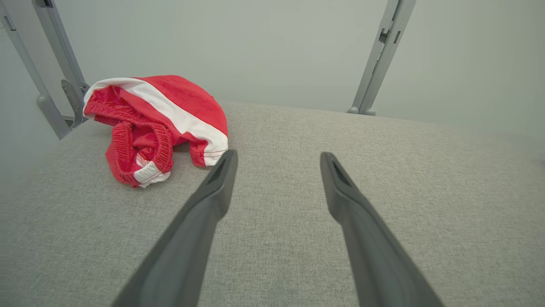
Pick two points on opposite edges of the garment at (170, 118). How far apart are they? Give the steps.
Real size: about 13.5 cm
Endpoints: (112, 137), (217, 103)
Apparent size = sqrt((217 - 112)^2 + (137 - 103)^2) = 110 px
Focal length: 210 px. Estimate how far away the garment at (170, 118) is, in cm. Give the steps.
Distance from the camera = focal length * real size / apparent size = 210 * 13.5 / 110 = 25.8 cm
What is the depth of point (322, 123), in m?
0.378
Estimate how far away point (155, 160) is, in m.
0.213
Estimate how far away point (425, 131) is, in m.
0.397
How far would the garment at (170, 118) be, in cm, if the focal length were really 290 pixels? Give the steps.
Distance from the camera = focal length * real size / apparent size = 290 * 13.5 / 110 = 35.6 cm
